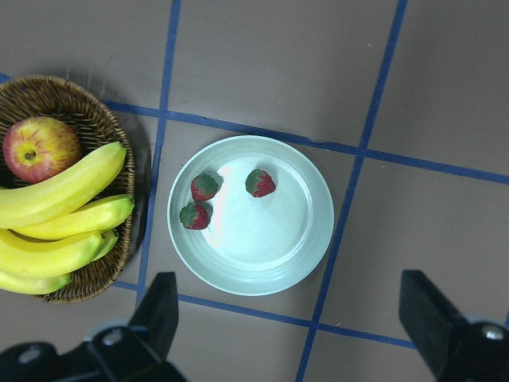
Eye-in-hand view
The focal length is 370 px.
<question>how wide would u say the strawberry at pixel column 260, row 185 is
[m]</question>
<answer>0.031 metres</answer>
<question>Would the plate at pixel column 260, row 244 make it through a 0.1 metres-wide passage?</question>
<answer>No</answer>
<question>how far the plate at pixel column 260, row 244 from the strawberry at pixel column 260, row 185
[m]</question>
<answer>0.086 metres</answer>
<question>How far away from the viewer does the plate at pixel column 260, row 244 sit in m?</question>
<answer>0.464 metres</answer>
